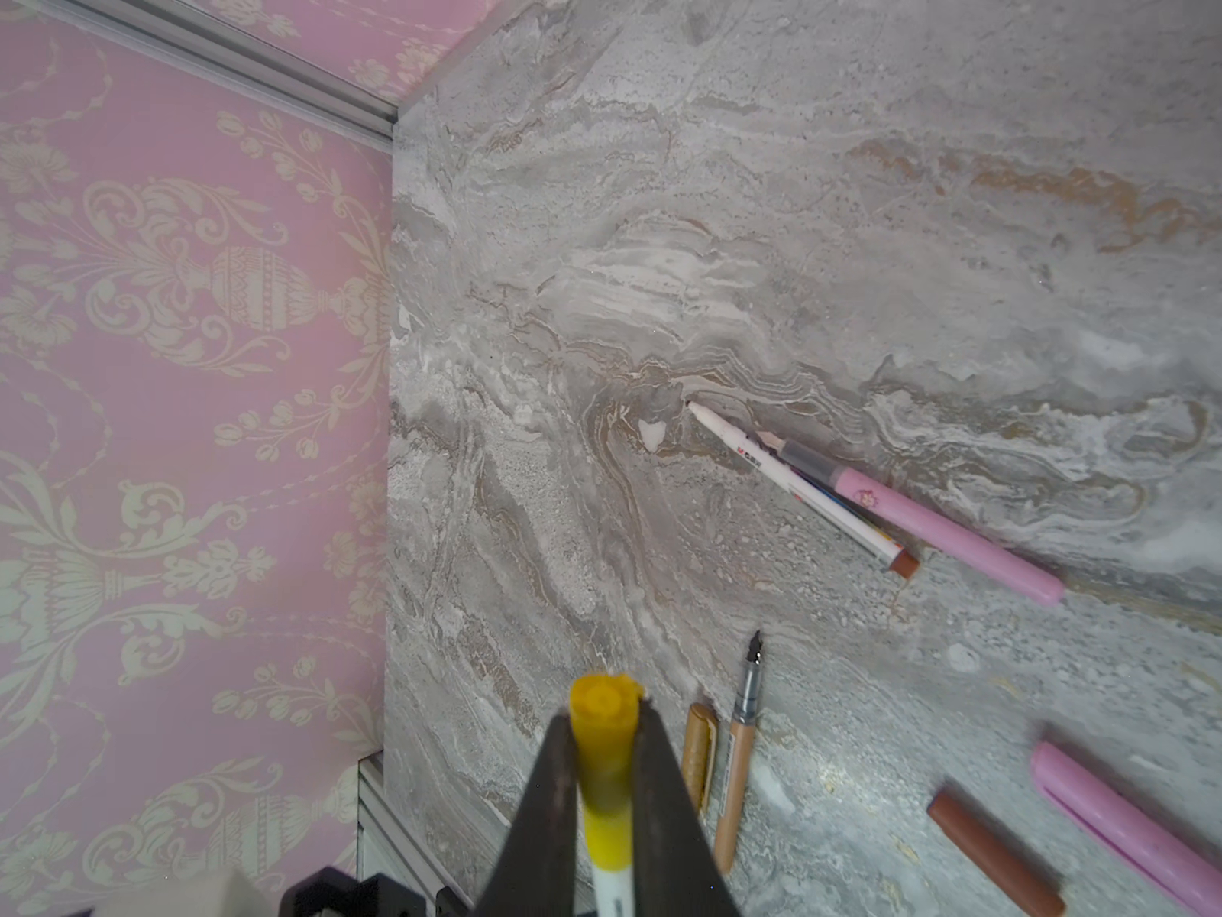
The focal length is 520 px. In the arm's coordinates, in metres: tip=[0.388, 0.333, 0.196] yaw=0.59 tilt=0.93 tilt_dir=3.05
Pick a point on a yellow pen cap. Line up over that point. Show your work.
Yellow pen cap: pixel (605, 754)
Going straight down, the gripper lands at: (898, 593)
Offset right in the picture ≈ 0.009 m (measured in the arm's xy plane; from this camera angle, the point appears left of the landing spot)
Offset up in the picture ≈ 0.002 m
Picture right, in the arm's axes = (cos(yaw), sin(yaw)) = (cos(0.59), sin(0.59)) = (0.831, 0.556)
Picture up, in the arm's axes = (-sin(yaw), cos(yaw)) = (-0.556, 0.831)
Move = offset right × picture right + offset up × picture up = 0.009 × (0.831, 0.556) + 0.002 × (-0.556, 0.831) = (0.006, 0.007) m
Goal = tip + move = (0.388, 0.333) + (0.006, 0.007) = (0.394, 0.340) m
Distance to move = √(0.006² + 0.007²) = 0.009 m
Lined up to begin with (within 0.02 m)? 0.009 < 0.02, so yes
